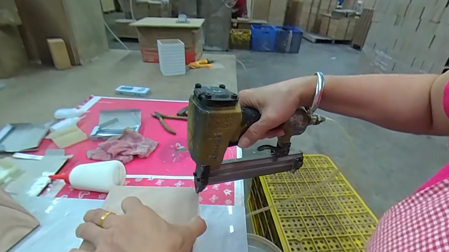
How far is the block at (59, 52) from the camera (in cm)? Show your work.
Edges: (54, 38), (64, 69)
Actual size ≈ 15.9 cm
Size in pixels = √((64 - 54)² + (69 - 38)²) = 33 px
Focal length ≈ 240 px
Depth = focal length × actual size / size in pixels = 240 × 15.9 / 33 = 115.6 cm
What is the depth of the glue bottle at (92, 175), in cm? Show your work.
Edges: (49, 178), (125, 168)
Actual size ≈ 15.8 cm
Size in pixels = √((125 - 49)² + (178 - 168)²) = 77 px
Depth = focal length × actual size / size in pixels = 240 × 15.8 / 77 = 49.2 cm
